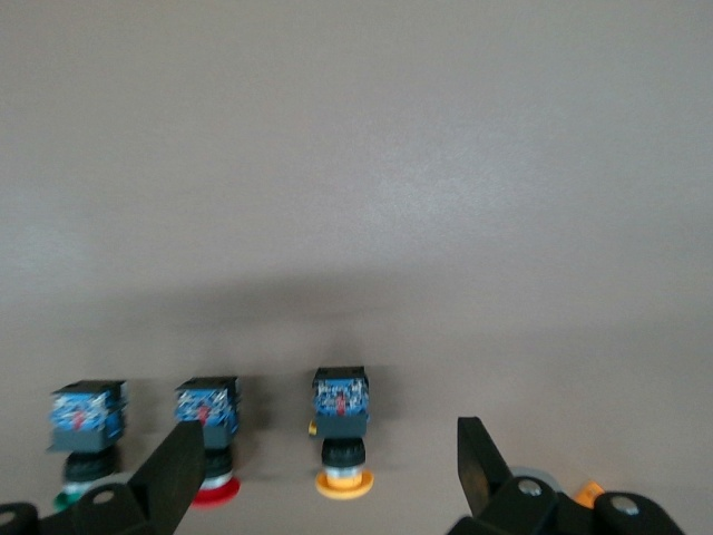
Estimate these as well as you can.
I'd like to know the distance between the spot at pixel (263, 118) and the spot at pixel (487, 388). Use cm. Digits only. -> 24.0
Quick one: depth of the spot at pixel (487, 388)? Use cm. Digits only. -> 30.1
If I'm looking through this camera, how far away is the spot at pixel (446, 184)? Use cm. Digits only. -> 29.0
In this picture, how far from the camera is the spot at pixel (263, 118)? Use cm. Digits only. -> 28.8
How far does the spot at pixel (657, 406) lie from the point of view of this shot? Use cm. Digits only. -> 30.0
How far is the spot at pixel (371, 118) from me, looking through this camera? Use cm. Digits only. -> 28.7
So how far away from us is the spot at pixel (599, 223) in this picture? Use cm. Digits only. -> 29.1
